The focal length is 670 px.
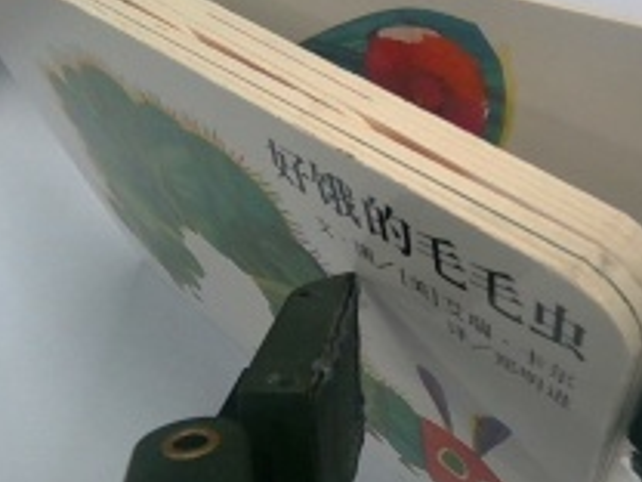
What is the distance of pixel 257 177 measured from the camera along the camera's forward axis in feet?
0.298

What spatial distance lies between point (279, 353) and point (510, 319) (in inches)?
1.01

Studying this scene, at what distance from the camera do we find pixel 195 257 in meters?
0.180

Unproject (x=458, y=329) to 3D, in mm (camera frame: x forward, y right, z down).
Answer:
(78, 16, 10)

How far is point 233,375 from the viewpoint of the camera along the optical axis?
217 mm

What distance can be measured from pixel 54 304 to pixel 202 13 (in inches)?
7.35

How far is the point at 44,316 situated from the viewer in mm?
249

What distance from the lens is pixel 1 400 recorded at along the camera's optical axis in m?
0.228

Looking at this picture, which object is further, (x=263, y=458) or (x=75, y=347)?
(x=75, y=347)

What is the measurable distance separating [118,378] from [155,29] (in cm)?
15.9

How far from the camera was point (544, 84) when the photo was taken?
0.339 ft

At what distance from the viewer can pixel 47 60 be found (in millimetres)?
137

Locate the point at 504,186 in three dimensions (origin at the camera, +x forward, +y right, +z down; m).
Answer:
(0.062, 0.018, -0.005)

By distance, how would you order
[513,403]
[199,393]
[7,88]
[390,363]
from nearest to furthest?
1. [513,403]
2. [390,363]
3. [199,393]
4. [7,88]

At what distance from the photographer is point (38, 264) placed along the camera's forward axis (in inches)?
10.54

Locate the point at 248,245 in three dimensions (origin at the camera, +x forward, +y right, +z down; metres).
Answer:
(0.122, -0.012, 0.001)

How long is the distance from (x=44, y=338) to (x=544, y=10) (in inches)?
7.97

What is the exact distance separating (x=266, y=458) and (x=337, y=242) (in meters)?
0.029

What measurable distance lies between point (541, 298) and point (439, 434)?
0.066 metres

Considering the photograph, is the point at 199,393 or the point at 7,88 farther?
the point at 7,88

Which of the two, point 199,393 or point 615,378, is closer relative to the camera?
point 615,378

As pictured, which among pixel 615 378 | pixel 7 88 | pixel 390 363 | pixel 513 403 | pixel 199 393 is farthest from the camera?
pixel 7 88

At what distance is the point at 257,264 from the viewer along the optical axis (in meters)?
0.129
